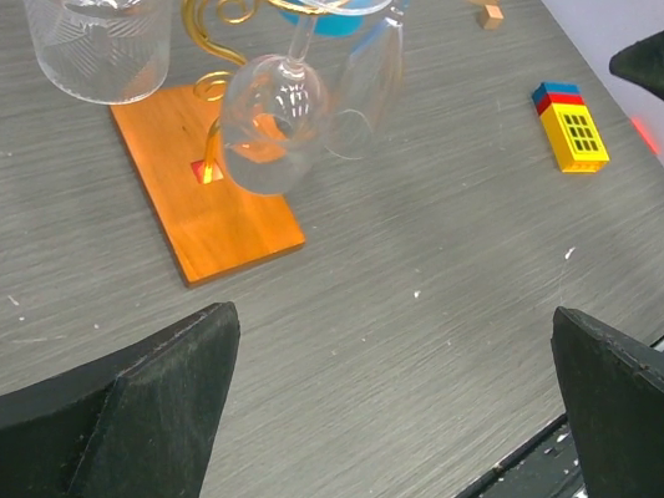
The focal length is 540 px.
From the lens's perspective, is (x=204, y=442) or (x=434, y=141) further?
(x=434, y=141)

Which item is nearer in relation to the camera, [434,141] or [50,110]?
[50,110]

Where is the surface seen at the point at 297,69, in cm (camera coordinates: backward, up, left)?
(-31.4, 10.4, 1.9)

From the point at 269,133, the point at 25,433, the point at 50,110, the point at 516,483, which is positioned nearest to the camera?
the point at 25,433

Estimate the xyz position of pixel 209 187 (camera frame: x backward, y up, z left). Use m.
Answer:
(-0.551, 0.061, 0.118)

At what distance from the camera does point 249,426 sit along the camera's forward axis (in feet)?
1.592

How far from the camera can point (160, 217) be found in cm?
52.6

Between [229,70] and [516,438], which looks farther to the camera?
[229,70]

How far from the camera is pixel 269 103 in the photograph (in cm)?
32.0

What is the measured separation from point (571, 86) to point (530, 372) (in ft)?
1.454

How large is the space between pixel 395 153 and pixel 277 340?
27.6 cm

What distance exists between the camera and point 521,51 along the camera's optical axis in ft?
2.668

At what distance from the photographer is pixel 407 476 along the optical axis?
1.638 feet

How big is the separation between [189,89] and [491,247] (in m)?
0.384

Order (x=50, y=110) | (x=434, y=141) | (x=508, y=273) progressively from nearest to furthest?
(x=50, y=110) → (x=508, y=273) → (x=434, y=141)

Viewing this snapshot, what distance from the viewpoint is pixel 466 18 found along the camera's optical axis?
0.807m

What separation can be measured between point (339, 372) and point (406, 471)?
4.39 inches

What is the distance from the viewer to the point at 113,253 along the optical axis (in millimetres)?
520

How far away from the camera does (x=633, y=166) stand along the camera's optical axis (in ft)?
2.535

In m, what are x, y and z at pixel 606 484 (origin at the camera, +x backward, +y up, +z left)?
(-0.103, -0.048, -0.056)

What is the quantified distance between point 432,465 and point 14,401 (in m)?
0.484

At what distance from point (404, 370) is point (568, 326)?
0.429 m

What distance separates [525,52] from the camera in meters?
0.814
